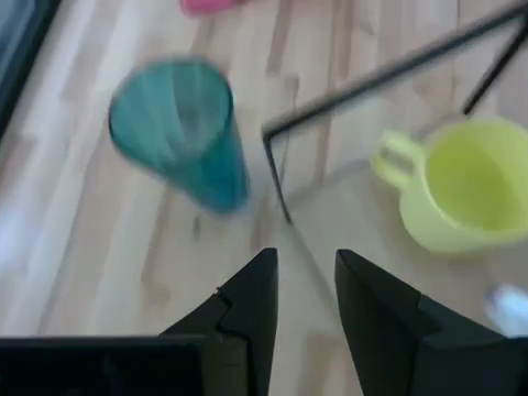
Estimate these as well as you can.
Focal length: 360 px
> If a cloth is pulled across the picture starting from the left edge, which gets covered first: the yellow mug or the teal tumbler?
the teal tumbler
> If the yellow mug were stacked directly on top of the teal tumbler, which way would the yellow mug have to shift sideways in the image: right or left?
left
